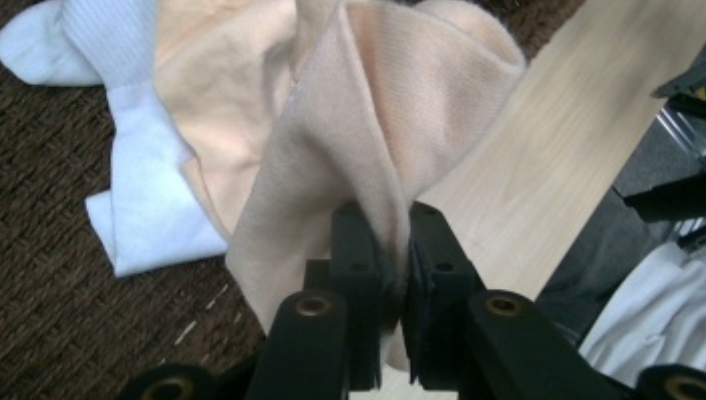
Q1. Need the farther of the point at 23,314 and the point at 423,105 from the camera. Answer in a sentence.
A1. Seen from the camera, of the point at 23,314 and the point at 423,105 the further one is the point at 23,314.

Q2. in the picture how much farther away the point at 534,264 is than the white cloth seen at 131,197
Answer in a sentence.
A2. With the white cloth seen at 131,197 set to zero depth, the point at 534,264 sits at 11.4 cm.

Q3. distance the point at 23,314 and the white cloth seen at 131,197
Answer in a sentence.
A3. The actual distance between the point at 23,314 and the white cloth seen at 131,197 is close to 8.2 cm.

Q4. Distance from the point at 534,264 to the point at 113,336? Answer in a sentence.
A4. The segment joining the point at 113,336 and the point at 534,264 has a length of 28.9 cm.

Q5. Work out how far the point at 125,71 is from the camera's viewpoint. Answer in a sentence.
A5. The point at 125,71 has a depth from the camera of 22.5 cm.

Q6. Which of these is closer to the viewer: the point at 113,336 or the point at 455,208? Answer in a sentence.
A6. Of the point at 113,336 and the point at 455,208, the lower depth value goes to the point at 113,336.

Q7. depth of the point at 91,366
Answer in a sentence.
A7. From the lens, the point at 91,366 is about 22.7 cm away.

